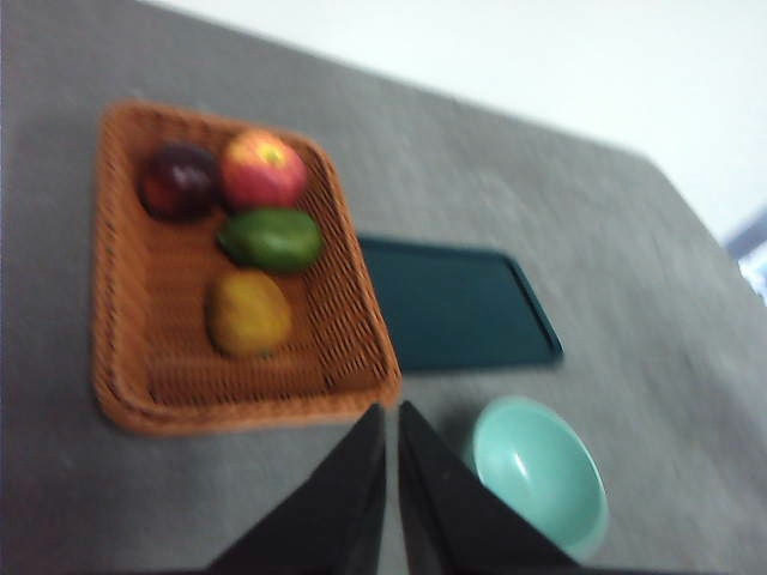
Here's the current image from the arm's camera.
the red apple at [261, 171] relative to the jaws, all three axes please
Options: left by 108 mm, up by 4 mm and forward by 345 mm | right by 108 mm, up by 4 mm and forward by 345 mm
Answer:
left by 108 mm, up by 4 mm and forward by 345 mm
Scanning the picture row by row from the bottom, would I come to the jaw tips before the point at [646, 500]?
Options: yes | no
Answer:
no
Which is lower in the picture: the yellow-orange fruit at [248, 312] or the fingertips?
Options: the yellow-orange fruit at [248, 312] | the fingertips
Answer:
the fingertips
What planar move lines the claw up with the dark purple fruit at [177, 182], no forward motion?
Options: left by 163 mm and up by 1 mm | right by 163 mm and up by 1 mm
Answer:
left by 163 mm and up by 1 mm
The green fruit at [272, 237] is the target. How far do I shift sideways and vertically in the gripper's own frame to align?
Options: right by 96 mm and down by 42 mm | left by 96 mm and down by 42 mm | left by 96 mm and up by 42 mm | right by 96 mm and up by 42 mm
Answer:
left by 96 mm and down by 42 mm
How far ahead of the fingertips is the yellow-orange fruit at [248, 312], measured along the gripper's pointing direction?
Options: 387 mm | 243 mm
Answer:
243 mm
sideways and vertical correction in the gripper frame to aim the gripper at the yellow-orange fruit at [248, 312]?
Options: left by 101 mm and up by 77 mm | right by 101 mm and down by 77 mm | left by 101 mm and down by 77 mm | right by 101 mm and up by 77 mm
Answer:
left by 101 mm and down by 77 mm
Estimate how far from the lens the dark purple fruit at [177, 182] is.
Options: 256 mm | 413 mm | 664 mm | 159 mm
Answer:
413 mm
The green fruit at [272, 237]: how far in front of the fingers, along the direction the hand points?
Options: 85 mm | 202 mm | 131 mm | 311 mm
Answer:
311 mm
